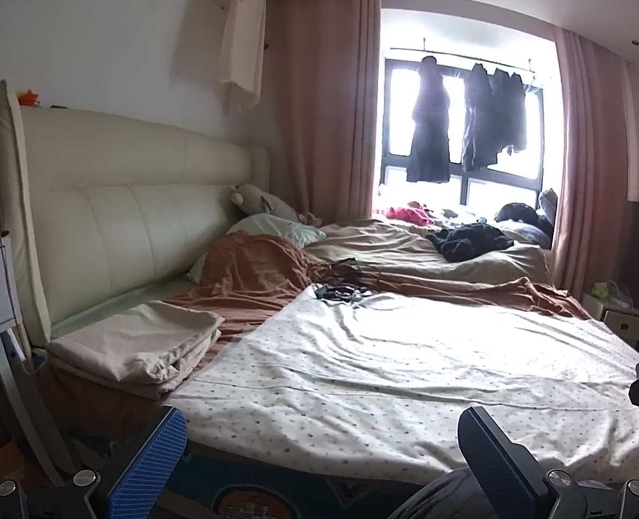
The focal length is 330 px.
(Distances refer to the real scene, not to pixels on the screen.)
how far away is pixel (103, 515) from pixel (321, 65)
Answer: From pixel (321, 65) to pixel (103, 515) it is 222.3 cm.
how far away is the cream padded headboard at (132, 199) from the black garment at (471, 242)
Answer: From the black garment at (471, 242) to the cream padded headboard at (132, 199) it is 155.5 cm.
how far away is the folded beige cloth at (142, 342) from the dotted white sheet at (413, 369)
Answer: From the dotted white sheet at (413, 369) to the folded beige cloth at (142, 342) it is 58.8 cm.
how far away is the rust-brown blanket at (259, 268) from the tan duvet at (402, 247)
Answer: From the tan duvet at (402, 247) to the rust-brown blanket at (259, 268) it is 86.3 cm.
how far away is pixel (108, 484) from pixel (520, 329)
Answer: From pixel (520, 329) to pixel (108, 484) it is 115.9 cm.
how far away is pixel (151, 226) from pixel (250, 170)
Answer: From pixel (250, 170) to pixel (151, 226) it is 101.5 cm.
